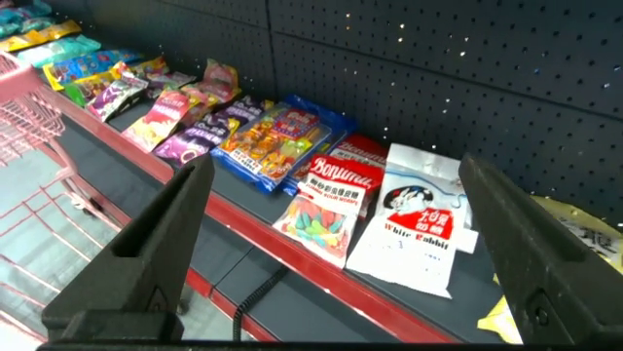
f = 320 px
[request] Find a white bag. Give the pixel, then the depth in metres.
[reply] [413, 219], 0.465m
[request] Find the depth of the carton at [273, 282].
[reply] The camera can't see the carton from here.
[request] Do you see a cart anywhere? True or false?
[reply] True
